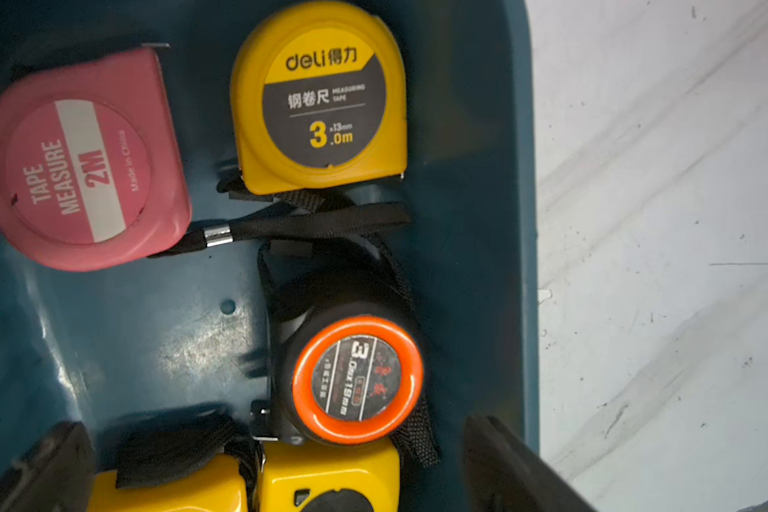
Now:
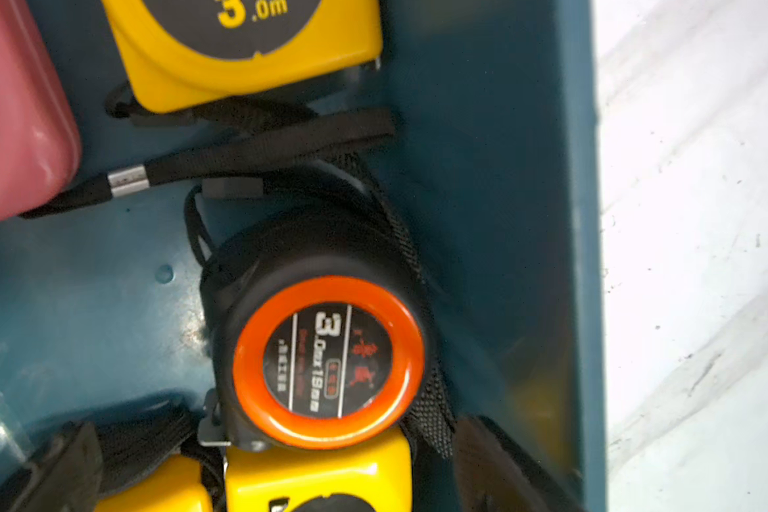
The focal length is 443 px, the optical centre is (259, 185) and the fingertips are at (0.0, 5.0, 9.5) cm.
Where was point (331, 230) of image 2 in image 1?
[364, 284]
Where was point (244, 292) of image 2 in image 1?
[304, 323]
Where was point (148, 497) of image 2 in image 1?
[201, 483]
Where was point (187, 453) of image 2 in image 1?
[229, 452]
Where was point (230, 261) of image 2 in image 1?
[291, 300]
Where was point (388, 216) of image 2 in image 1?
[396, 277]
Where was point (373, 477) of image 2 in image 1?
[372, 478]
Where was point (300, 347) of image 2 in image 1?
[339, 366]
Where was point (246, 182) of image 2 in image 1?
[301, 245]
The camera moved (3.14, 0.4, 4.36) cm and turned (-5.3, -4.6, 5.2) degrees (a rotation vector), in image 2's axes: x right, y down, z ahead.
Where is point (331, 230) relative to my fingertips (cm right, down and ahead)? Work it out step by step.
Match in image 1: (364, 284)
Lens distortion: small
With the camera's turn undone = (364, 284) rotated by (5.3, 4.6, -5.2) degrees = (407, 232)
Parallax in x = 407 - 331 = 76 px
Pixels from centre = 407 - 259 = 148 px
Depth = (focal length * move right - pixels from centre * move ahead) / parallax = (443 * 3.14 - 148 * 4.36) / 76 = (1391.02 - 645.28) / 76 = 745.74 / 76 = 9.8 cm
Right of the camera = (x - centre x) * depth / focal length = (331 - 259) * 9.8 / 443 = 1.6 cm
Down from the camera = (y - centre y) * depth / focal length = (230 - 185) * 9.8 / 443 = 1.0 cm
From the fingertips = (right, down, depth) - fingertips = (1.6, 1.0, 9.8) - (0.0, 5.0, 9.5) = (1.6, -4.0, 0.3) cm
Is that point where the fingertips would close? no
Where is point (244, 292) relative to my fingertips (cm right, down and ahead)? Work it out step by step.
Match in image 1: (304, 323)
Lens distortion: small
With the camera's turn undone = (304, 323) rotated by (5.3, 4.6, -5.2) degrees = (349, 274)
Parallax in x = 349 - 244 = 105 px
Pixels from centre = 349 - 259 = 90 px
Depth = (focal length * move right - pixels from centre * move ahead) / parallax = (443 * 3.14 - 90 * 4.36) / 105 = (1391.02 - 392.4) / 105 = 998.62 / 105 = 9.5 cm
Right of the camera = (x - centre x) * depth / focal length = (244 - 259) * 9.5 / 443 = -0.3 cm
Down from the camera = (y - centre y) * depth / focal length = (292 - 185) * 9.5 / 443 = 2.3 cm
From the fingertips = (right, down, depth) - fingertips = (-0.3, 2.3, 9.5) - (0.0, 5.0, 9.5) = (-0.3, -2.7, 0.0) cm
Is that point where the fingertips would close? no
